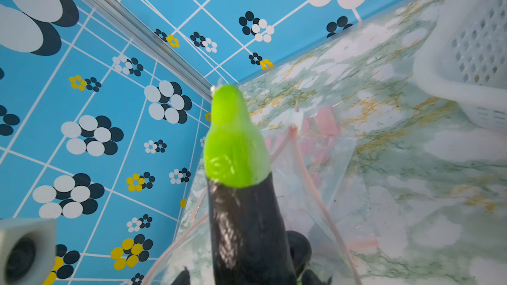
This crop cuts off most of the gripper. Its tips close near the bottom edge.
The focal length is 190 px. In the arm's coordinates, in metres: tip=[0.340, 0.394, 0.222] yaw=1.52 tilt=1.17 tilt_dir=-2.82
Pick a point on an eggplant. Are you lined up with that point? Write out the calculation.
Eggplant: at (249, 241)
Where the gripper would land, going straight down: (241, 281)
Error right in the picture ≈ 0.019 m
Error up in the picture ≈ 0.012 m
Picture right, in the arm's axes = (cos(yaw), sin(yaw)) = (cos(1.52), sin(1.52)) = (0.051, 0.999)
Picture up, in the arm's axes = (-sin(yaw), cos(yaw)) = (-0.999, 0.051)
Move = error right * picture right + error up * picture up = 0.019 * (0.051, 0.999) + 0.012 * (-0.999, 0.051) = (-0.011, 0.020) m
Target = tip + move = (0.340, 0.394) + (-0.011, 0.020) = (0.329, 0.414) m
Distance to move = sqrt((-0.011)^2 + 0.020^2) = 0.023 m
Lined up (within 0.02 m)? 0.023 >= 0.02, so no
